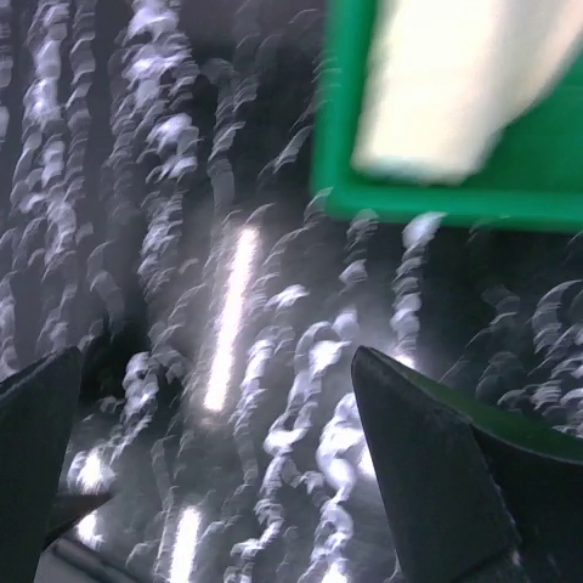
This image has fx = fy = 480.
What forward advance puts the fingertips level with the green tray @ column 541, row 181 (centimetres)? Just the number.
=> 14
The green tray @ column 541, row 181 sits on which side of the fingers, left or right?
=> right
